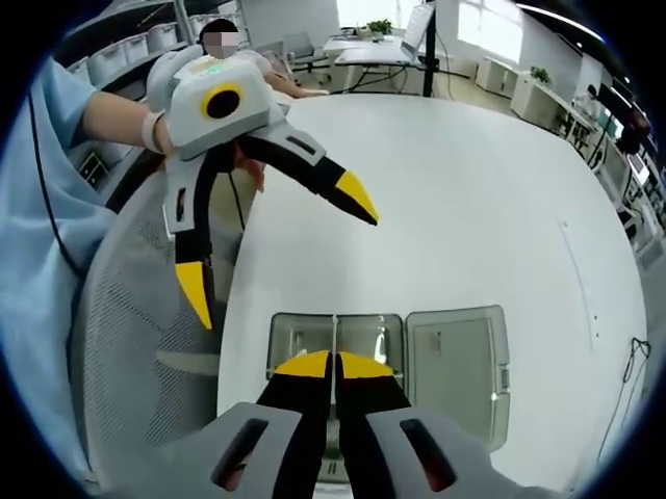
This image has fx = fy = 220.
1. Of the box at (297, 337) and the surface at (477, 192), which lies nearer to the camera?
box at (297, 337)
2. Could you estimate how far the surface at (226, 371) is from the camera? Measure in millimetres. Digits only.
203
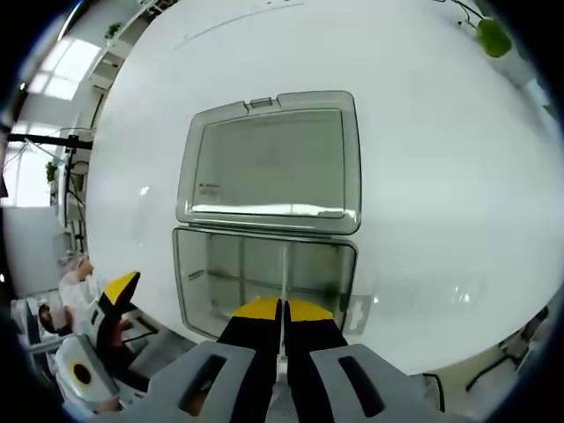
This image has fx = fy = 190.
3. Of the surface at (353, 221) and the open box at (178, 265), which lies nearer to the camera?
surface at (353, 221)
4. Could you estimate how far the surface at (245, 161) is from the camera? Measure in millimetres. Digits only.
156
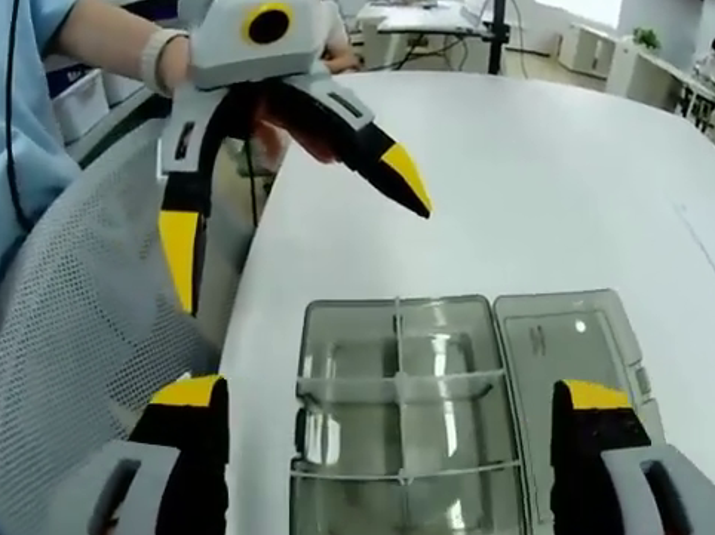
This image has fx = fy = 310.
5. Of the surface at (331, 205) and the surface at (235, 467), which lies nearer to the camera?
surface at (235, 467)
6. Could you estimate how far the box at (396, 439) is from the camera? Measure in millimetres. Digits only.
177
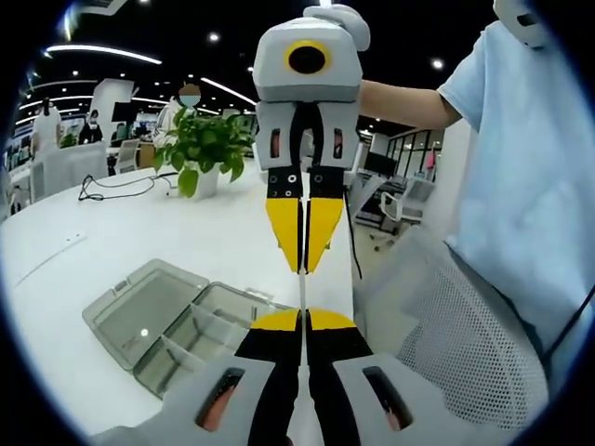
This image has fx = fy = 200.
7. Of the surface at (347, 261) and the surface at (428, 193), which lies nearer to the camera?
surface at (347, 261)
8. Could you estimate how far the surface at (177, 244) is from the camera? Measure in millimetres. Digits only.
331
